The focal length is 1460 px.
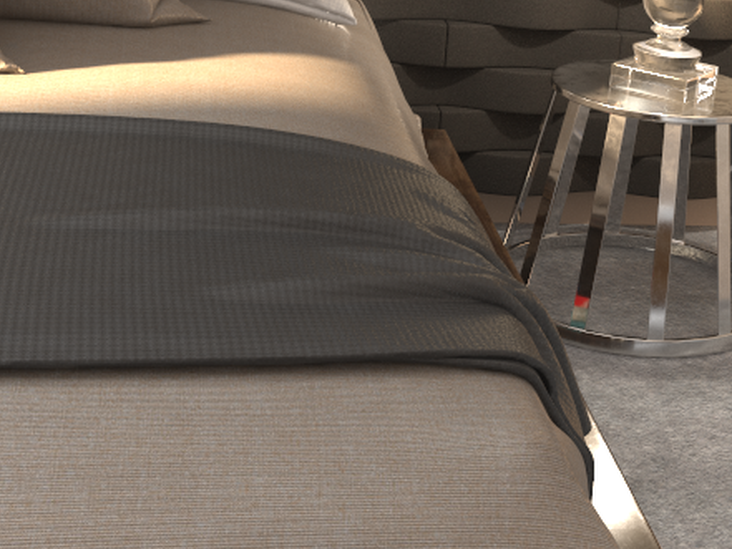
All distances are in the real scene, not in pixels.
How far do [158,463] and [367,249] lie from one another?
0.42 m

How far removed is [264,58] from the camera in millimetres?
2360

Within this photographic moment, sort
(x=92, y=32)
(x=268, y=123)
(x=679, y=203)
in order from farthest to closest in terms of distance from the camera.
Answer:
1. (x=679, y=203)
2. (x=92, y=32)
3. (x=268, y=123)

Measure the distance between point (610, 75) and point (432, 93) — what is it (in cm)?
48

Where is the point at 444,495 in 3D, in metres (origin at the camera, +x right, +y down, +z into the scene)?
(0.07, 0.19, 1.29)

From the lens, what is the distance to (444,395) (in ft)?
4.60

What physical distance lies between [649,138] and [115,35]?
146 cm

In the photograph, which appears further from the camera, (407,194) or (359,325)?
(407,194)

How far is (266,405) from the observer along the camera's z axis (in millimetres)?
1356

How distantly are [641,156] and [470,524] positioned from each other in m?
2.27

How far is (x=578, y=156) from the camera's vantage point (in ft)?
11.2

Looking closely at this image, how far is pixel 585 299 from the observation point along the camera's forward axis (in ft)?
9.40

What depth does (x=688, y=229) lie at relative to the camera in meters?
3.55

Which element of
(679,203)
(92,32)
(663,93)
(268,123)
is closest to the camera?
(268,123)

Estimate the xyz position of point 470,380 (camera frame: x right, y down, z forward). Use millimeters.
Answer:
(100, 103, 1435)

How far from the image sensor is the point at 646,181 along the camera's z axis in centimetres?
344

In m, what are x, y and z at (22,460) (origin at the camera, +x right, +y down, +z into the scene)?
(-0.27, 0.14, 1.27)

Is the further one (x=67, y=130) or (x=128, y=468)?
(x=67, y=130)

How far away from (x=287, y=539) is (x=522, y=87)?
7.17ft

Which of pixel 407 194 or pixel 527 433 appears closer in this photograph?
pixel 527 433

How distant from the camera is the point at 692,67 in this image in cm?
288

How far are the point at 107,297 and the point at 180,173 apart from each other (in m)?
0.34

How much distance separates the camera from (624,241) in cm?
340
